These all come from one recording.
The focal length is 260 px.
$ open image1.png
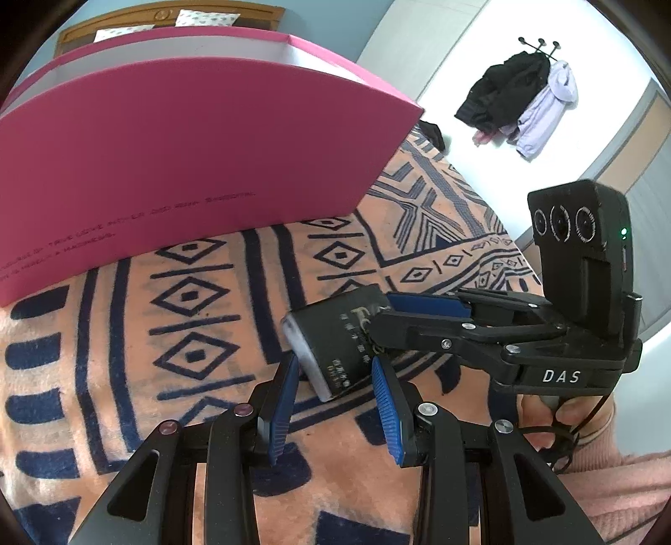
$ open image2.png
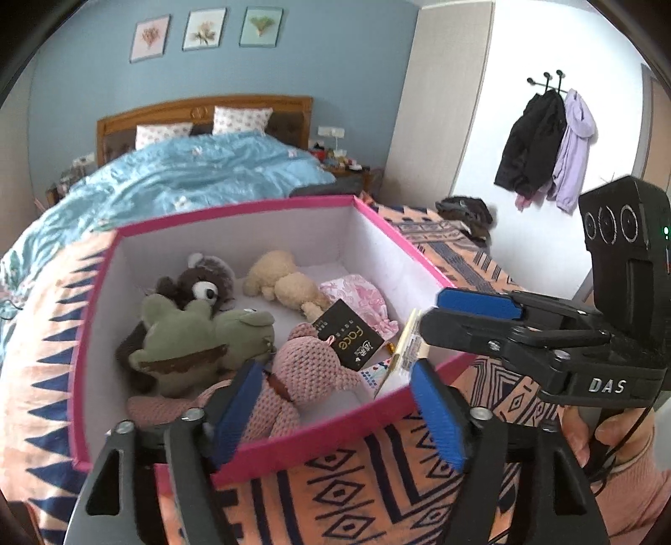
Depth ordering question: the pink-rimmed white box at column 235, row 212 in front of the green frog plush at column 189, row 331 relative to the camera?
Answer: no
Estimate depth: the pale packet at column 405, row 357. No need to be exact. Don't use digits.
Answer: one hundred seventy-six millimetres
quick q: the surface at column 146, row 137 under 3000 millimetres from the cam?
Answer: yes
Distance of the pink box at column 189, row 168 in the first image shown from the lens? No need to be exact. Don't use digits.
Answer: ninety-two millimetres
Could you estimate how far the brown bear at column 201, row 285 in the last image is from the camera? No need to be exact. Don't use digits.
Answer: two hundred twenty-four millimetres
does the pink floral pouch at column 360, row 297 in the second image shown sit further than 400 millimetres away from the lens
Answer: no
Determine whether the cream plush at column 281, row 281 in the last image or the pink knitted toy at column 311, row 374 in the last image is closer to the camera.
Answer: the pink knitted toy
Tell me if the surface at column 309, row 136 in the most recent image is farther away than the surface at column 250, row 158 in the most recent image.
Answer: yes
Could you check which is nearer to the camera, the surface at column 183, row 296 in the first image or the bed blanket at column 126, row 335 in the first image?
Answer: the bed blanket at column 126, row 335 in the first image
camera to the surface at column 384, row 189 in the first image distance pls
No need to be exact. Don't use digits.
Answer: two hundred fifty-six millimetres
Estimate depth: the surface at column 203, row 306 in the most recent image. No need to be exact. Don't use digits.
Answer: one hundred ninety-seven millimetres
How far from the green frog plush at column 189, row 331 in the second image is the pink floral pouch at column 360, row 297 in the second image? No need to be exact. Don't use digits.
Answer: one hundred seventy-four millimetres
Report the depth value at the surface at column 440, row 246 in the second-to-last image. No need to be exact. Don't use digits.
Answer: two hundred forty-seven millimetres
